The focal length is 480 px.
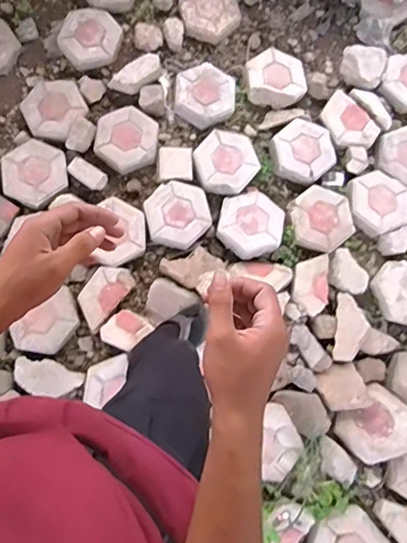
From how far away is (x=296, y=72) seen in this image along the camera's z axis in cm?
162.3

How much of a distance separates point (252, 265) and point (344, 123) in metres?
0.59

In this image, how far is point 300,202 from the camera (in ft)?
5.12

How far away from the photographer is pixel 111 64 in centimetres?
159.9

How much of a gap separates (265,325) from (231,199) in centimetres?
114.6

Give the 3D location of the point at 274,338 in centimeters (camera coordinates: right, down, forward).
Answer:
(6.0, 5.7, 43.6)

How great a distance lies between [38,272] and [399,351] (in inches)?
55.59

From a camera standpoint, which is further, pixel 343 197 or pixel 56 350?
pixel 343 197

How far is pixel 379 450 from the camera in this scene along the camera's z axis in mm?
1456

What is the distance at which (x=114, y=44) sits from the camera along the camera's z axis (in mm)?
1575

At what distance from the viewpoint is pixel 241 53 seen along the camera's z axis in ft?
5.50

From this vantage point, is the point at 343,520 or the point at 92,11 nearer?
the point at 343,520

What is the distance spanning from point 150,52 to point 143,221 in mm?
612

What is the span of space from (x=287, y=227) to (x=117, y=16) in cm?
94.3

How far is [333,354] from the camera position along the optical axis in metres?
1.51

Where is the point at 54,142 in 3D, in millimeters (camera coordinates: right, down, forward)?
(-494, -431, 1527)

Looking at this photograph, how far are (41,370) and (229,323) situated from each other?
1099 mm

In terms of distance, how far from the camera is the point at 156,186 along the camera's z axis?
154.0cm

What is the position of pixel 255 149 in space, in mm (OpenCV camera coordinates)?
(171, -414, 1623)

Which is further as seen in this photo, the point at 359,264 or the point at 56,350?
the point at 359,264

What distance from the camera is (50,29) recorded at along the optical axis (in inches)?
62.42
